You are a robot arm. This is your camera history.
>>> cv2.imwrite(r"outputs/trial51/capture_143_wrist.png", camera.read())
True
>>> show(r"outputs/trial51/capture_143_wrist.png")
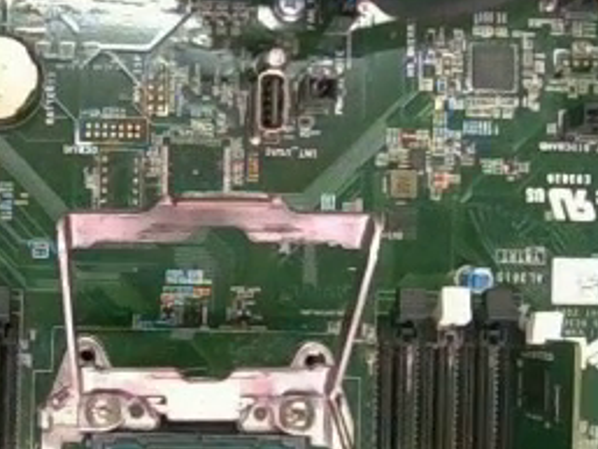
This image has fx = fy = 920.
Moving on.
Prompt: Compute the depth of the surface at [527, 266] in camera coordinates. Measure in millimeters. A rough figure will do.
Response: The depth is 241 millimetres.

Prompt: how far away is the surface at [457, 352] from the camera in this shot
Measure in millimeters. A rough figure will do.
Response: About 231 millimetres from the camera.

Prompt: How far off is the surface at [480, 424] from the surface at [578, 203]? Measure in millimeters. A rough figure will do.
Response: Roughly 61 millimetres.

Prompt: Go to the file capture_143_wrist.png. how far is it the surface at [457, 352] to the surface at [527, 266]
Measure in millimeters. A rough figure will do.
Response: ~29 millimetres

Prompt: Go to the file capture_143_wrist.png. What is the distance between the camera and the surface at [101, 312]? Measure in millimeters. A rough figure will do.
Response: Approximately 221 millimetres.

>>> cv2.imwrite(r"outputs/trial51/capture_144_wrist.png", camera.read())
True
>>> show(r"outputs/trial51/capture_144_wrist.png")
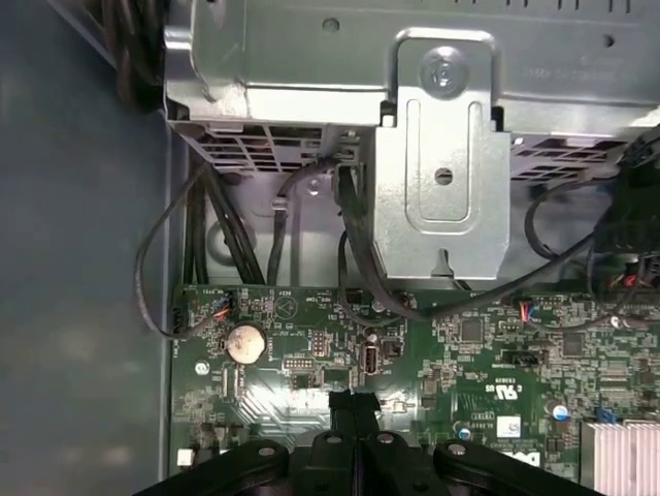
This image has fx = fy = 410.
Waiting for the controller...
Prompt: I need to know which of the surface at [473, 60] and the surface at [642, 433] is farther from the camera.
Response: The surface at [642, 433] is the farther one.

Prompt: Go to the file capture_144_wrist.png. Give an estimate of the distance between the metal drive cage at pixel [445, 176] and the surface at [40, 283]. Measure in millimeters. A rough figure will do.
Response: Estimated: 133 millimetres.

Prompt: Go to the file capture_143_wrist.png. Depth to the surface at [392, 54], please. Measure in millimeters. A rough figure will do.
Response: Around 239 millimetres.

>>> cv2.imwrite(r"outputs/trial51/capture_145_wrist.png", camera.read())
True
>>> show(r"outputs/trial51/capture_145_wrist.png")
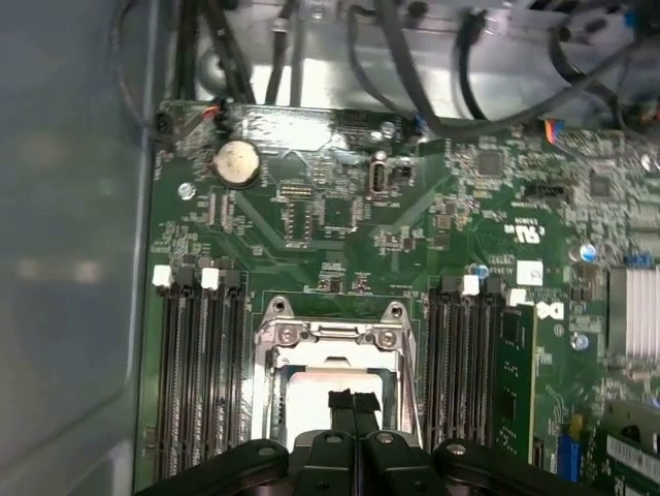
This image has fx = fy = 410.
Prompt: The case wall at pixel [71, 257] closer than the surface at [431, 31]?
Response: Yep.

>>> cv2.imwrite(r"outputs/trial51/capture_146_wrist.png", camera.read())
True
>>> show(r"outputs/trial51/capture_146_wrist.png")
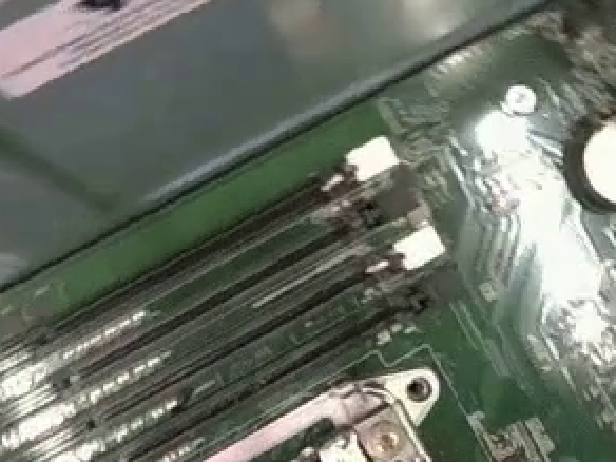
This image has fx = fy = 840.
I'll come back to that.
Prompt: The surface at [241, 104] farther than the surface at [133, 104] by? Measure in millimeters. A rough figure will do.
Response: That's about 32 millimetres.

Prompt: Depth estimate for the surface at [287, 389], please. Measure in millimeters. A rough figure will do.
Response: Close to 185 millimetres.

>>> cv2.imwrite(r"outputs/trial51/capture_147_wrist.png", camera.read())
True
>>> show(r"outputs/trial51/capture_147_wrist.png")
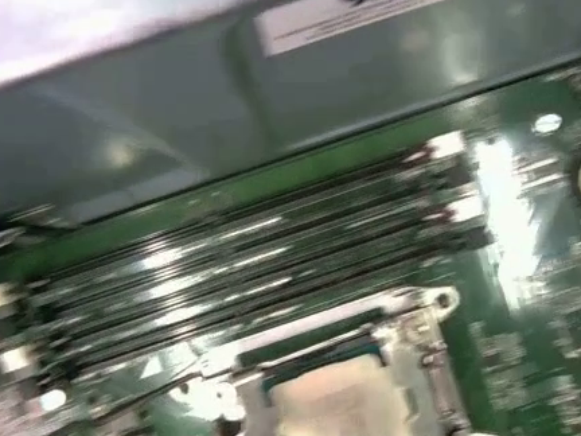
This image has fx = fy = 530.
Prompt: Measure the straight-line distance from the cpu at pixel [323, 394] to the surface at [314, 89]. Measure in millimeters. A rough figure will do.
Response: That's roughly 107 millimetres.

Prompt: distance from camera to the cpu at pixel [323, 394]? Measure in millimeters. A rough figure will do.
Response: Roughly 175 millimetres from the viewpoint.

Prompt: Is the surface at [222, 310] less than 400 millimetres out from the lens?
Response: Yep.

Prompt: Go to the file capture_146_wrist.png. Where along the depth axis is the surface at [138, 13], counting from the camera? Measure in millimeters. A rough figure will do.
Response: Somewhere near 82 millimetres.

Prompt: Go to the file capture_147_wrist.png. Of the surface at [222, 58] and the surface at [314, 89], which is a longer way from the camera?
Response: The surface at [314, 89] is the more distant one.

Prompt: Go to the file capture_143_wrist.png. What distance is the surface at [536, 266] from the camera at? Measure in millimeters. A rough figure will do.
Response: Maybe 242 millimetres.

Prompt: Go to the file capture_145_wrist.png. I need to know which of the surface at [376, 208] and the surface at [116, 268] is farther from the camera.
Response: The surface at [376, 208], I'd say.

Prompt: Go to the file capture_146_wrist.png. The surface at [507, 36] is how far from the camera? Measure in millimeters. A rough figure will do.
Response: 195 millimetres or so.

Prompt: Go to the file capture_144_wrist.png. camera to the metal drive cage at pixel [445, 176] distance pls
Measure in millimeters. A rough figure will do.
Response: I'd say 144 millimetres.

